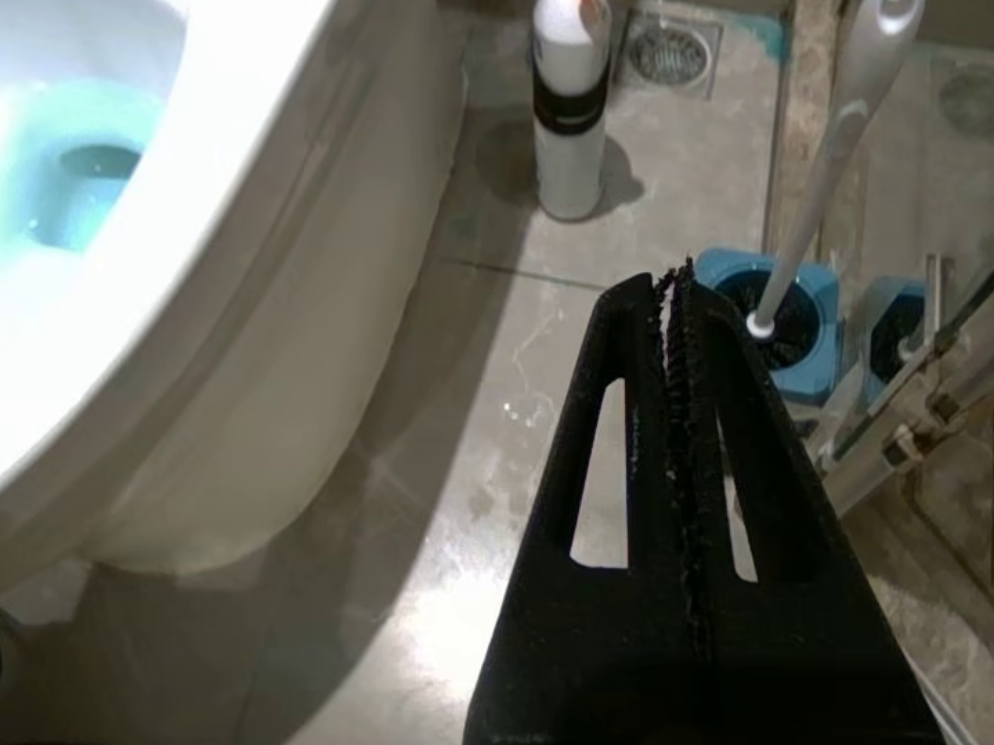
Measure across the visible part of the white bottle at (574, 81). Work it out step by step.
Real span: about 5.7 cm
Edge pixels: (532, 79), (606, 84)
Span in the image = sqrt((606 - 532)^2 + (84 - 79)^2) = 74 px
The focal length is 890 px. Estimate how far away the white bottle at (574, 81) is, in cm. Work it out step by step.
Distance = focal length * real span / span in the image = 890 * 5.7 / 74 = 68.6 cm
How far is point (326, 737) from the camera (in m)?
0.644
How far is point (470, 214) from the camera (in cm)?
83.7
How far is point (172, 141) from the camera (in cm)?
37.1
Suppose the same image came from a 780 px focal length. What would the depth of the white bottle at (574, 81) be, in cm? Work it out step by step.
Distance = focal length * real span / span in the image = 780 * 5.7 / 74 = 60.1 cm
